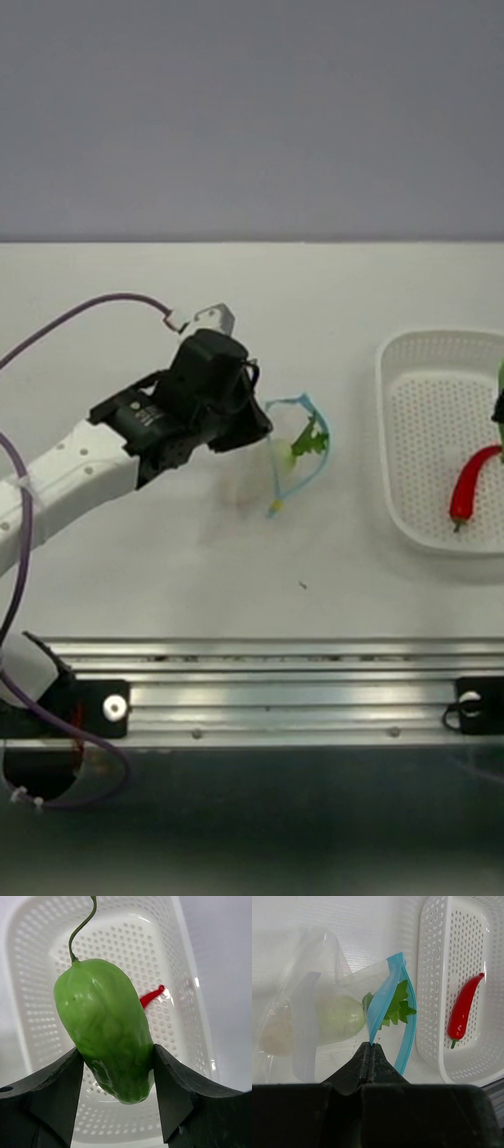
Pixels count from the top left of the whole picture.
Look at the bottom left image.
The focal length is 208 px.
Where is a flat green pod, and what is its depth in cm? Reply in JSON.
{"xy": [107, 1027], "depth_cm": 10.9}
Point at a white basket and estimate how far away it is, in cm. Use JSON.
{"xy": [25, 1001], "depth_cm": 29.1}
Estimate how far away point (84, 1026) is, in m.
0.107
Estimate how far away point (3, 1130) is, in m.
0.057
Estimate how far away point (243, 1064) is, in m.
0.318
